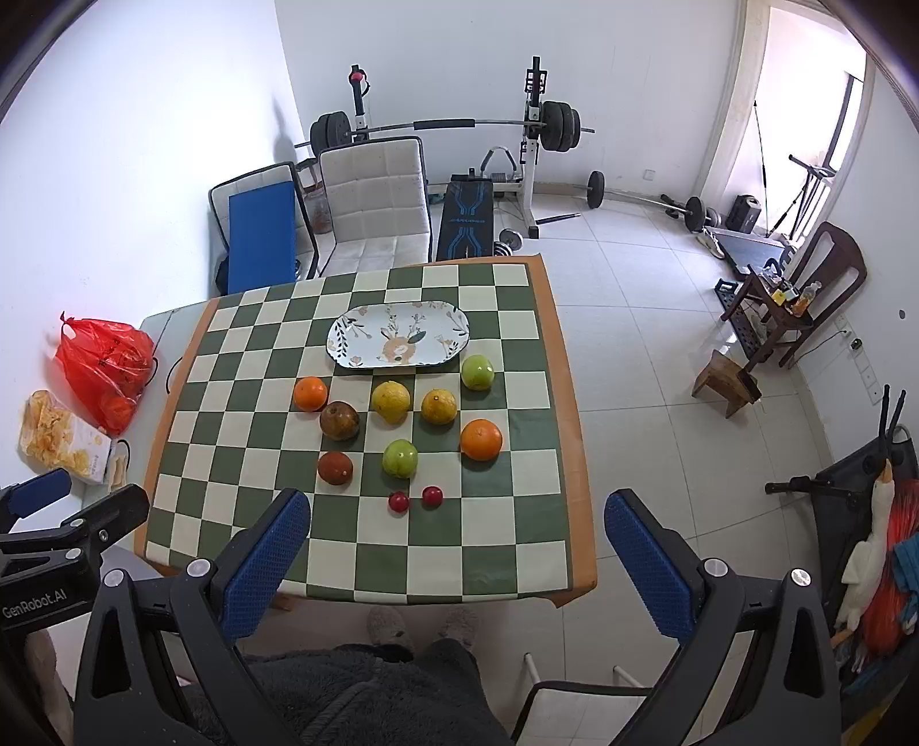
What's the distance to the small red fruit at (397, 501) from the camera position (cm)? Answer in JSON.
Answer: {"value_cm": 49.6}
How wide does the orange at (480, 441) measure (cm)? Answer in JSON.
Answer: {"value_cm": 6.2}
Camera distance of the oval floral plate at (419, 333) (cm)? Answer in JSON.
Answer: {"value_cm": 66.8}
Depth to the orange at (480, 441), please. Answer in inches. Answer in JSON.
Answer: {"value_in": 20.5}
